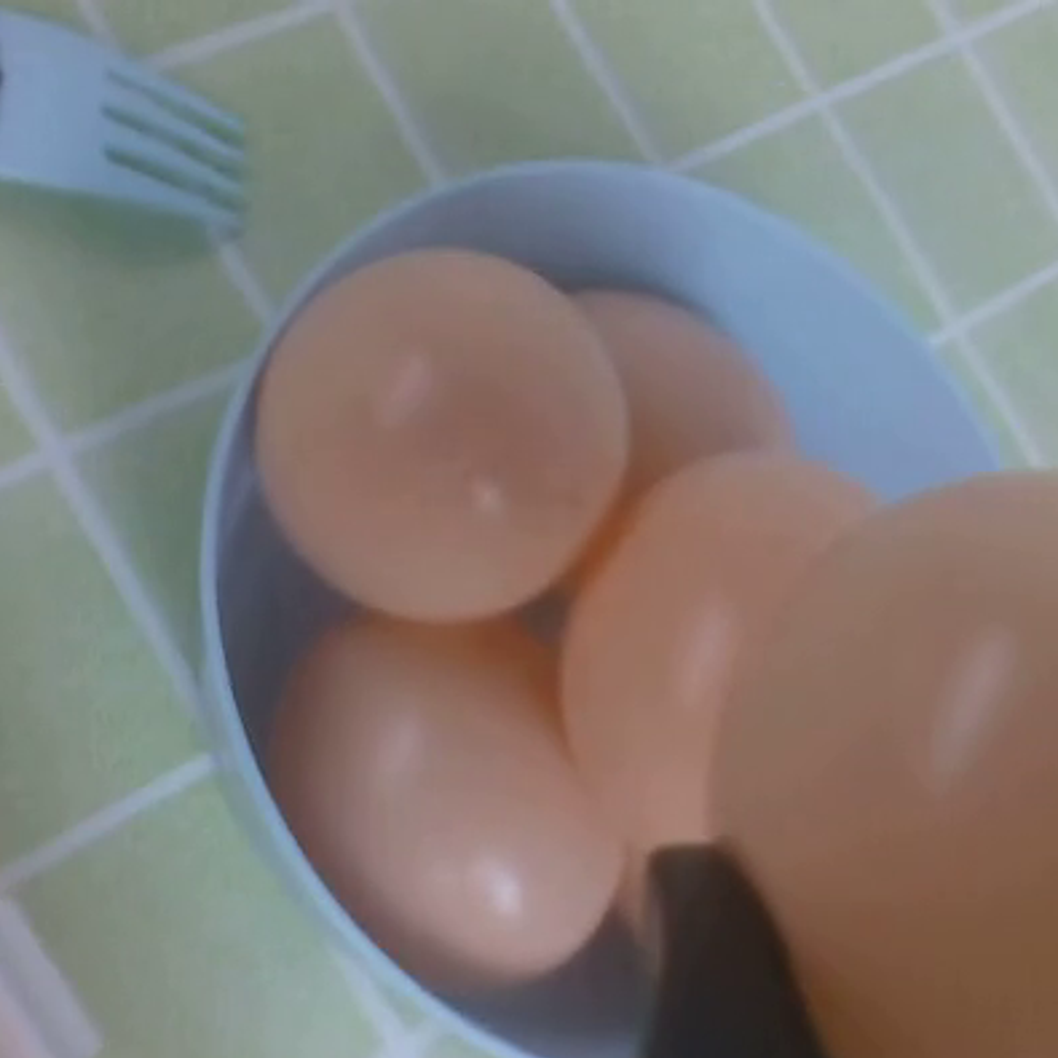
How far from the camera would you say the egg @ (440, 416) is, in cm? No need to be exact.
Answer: It's 18 cm away.
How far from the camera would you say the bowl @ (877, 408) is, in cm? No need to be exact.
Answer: It's 24 cm away.
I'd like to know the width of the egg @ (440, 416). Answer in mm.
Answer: 42 mm wide.
